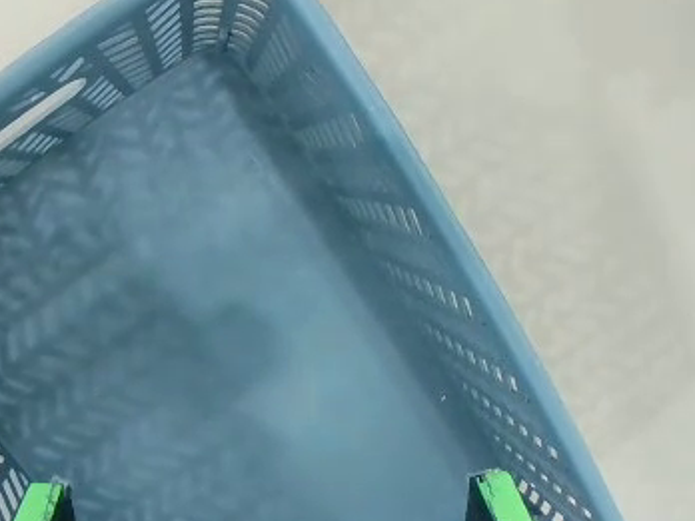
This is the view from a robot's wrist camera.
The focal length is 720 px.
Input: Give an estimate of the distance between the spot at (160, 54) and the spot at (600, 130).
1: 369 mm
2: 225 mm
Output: 2: 225 mm
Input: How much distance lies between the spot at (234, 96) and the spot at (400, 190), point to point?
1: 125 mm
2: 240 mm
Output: 1: 125 mm
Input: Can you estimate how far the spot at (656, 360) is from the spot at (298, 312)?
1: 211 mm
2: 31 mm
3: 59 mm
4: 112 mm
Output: 1: 211 mm
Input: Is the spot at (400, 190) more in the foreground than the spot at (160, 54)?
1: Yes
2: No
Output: 1: Yes
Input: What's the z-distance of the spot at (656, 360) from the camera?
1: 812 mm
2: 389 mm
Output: 2: 389 mm
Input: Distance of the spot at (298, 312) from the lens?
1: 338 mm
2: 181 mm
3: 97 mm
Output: 1: 338 mm
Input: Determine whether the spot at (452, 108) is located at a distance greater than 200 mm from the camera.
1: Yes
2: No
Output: 1: Yes
